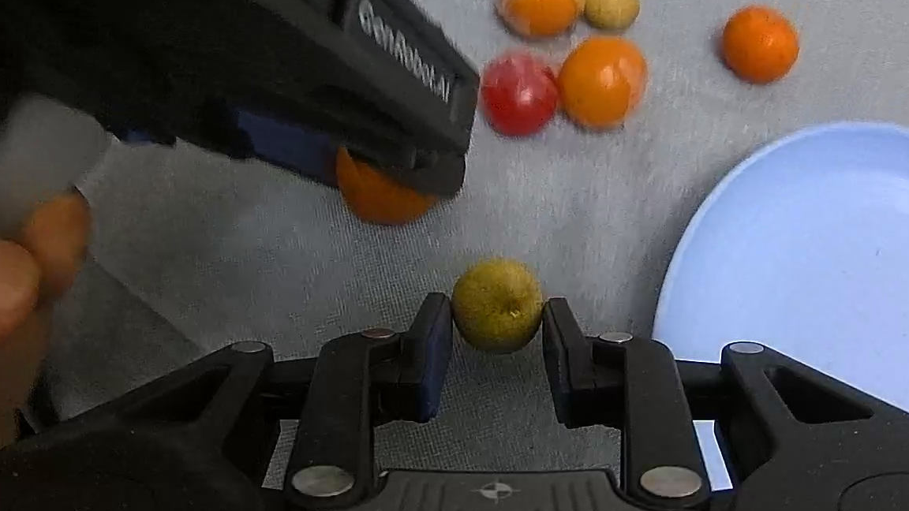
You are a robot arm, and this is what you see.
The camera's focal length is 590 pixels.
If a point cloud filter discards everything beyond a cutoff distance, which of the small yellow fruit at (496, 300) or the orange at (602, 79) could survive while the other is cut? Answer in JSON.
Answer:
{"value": "the small yellow fruit"}
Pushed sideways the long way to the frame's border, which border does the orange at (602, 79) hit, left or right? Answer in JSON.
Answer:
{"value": "left"}
